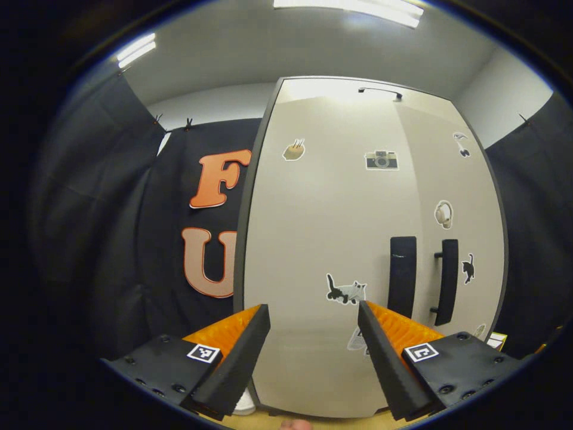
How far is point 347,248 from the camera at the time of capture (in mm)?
243

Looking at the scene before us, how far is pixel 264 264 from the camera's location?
26.2 centimetres

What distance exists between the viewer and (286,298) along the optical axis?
0.243 m

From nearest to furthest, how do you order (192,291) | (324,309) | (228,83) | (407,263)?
(407,263), (324,309), (192,291), (228,83)

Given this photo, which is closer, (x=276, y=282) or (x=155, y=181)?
(x=276, y=282)

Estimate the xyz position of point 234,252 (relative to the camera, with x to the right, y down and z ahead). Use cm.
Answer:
(-20.4, 16.1, 70.6)

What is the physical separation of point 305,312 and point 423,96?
0.616 meters

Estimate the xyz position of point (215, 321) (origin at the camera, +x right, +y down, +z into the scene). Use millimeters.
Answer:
(-337, 523, 684)

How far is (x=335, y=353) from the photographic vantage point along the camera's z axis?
20.6cm

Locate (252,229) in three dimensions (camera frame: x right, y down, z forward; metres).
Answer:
(-0.050, 0.023, 0.279)

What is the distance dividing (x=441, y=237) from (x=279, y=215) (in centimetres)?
25.2

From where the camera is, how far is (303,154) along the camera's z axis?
0.292m

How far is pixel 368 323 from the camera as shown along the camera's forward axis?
0.340 ft

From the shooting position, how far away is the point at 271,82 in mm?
1429

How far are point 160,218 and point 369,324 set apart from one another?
961 mm

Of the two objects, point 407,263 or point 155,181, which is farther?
point 155,181

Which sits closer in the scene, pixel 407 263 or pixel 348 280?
pixel 407 263

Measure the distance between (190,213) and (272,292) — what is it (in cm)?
69.1

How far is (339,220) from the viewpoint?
0.255m

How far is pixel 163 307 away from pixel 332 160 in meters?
0.999

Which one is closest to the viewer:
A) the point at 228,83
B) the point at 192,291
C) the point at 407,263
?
the point at 407,263

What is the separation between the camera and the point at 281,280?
0.250m

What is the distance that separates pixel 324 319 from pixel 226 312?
62.0cm
